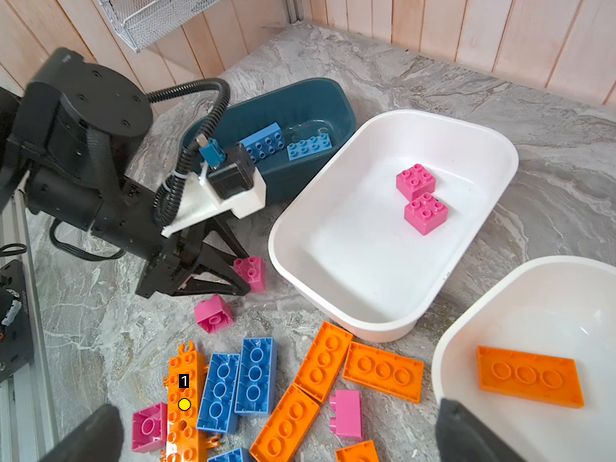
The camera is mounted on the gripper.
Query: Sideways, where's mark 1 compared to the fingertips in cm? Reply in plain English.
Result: About 8.6 cm to the left.
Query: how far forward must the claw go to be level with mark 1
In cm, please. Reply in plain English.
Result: Close to 15.0 cm.
